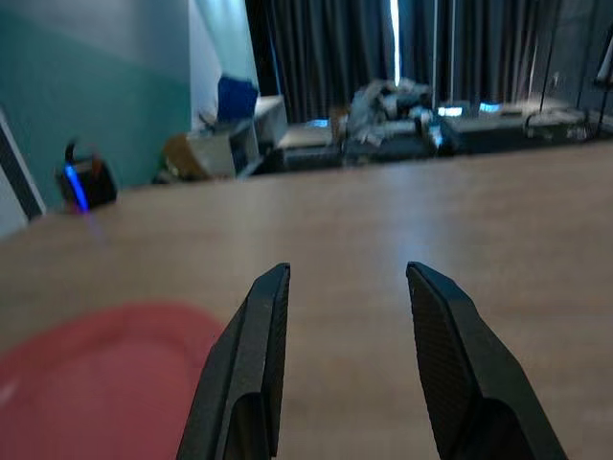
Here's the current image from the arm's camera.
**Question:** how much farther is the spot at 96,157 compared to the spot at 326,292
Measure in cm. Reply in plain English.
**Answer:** Relative to the camera, the spot at 96,157 is deeper than the spot at 326,292 by 30.3 cm.

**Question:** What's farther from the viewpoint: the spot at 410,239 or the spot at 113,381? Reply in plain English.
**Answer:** Checking the spot at 410,239 against the spot at 113,381, the farther from the camera turns out to be the spot at 410,239.

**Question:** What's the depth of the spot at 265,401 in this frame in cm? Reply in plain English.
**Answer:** The range from the camera to the spot at 265,401 is 6.7 cm.

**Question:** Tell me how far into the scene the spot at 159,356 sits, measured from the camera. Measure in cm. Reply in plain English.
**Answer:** Along the camera's viewing axis, the spot at 159,356 is 29.7 cm out.

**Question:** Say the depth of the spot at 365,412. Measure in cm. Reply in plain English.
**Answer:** The spot at 365,412 lies at roughly 23.7 cm from the camera.

